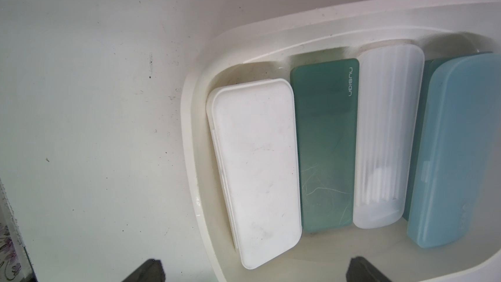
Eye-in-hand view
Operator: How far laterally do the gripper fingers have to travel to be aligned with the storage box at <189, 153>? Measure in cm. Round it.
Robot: For the storage box at <189, 153>: 6 centimetres to the left.
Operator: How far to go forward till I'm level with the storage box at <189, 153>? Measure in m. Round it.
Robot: 0.08 metres more.
